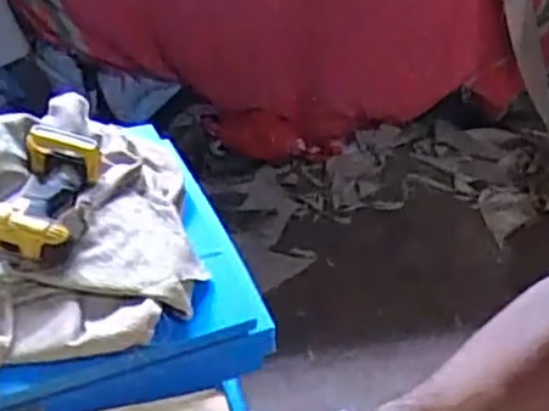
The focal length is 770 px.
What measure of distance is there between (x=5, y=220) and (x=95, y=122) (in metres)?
0.316

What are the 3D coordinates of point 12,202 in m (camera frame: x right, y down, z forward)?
(-0.365, -0.005, 1.118)

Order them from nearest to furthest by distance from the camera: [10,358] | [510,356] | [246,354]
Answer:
[510,356] → [10,358] → [246,354]

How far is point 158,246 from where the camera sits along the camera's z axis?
1.098 meters

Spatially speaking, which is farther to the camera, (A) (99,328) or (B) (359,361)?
(B) (359,361)

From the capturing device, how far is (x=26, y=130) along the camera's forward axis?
47.19 inches

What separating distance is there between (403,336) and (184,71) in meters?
0.928

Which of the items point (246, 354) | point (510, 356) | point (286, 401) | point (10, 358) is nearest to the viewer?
point (510, 356)

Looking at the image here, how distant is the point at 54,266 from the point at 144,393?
0.209 metres

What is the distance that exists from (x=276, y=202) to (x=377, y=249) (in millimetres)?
296

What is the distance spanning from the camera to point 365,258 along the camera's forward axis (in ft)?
6.231

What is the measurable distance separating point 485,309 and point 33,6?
4.173 ft

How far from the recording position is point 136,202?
3.880ft

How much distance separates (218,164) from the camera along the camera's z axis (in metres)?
2.093

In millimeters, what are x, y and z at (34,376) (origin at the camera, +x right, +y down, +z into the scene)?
(-293, 210, 987)

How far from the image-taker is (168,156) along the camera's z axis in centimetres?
130.7

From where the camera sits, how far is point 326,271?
6.113 ft

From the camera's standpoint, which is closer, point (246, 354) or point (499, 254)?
point (246, 354)

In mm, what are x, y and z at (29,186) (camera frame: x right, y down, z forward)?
(-347, -28, 1134)

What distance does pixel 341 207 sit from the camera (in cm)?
203.7

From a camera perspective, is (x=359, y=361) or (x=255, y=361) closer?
(x=255, y=361)

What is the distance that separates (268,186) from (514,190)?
678mm

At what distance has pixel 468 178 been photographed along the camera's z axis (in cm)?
212.6
